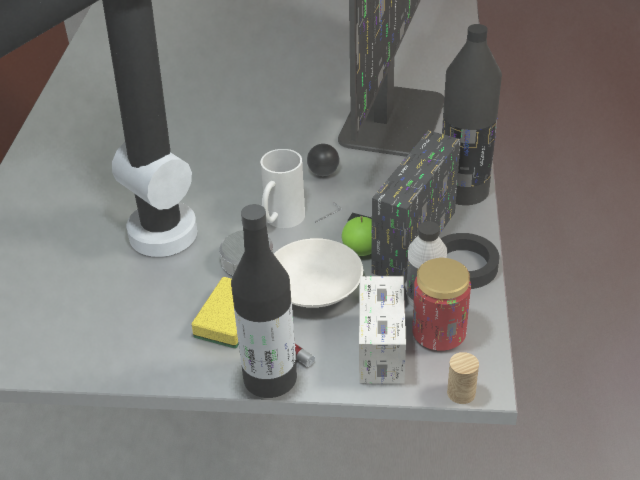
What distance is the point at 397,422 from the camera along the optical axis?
2.434 m

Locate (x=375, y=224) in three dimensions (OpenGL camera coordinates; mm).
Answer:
(84, 23, -1408)

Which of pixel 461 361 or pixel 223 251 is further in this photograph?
pixel 223 251

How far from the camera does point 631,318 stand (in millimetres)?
2688

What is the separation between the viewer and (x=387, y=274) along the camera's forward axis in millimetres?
1461

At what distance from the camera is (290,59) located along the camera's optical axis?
1.993m

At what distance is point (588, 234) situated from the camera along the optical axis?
9.750ft

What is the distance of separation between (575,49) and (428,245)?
9.116ft

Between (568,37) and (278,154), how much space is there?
2.720 m

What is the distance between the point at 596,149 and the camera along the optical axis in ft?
10.883

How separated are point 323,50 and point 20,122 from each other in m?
1.852

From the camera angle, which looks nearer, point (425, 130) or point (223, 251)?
point (223, 251)

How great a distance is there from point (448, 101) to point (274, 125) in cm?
42.7

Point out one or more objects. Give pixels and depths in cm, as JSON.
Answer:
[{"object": "monitor", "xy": [369, 68], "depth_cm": 150.5}]

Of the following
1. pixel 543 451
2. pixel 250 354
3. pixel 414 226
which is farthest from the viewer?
pixel 543 451

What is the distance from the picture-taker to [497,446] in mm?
2366

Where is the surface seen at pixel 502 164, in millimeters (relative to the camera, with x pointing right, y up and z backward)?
(638, 264, -3268)

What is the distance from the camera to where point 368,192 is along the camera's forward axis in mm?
1636
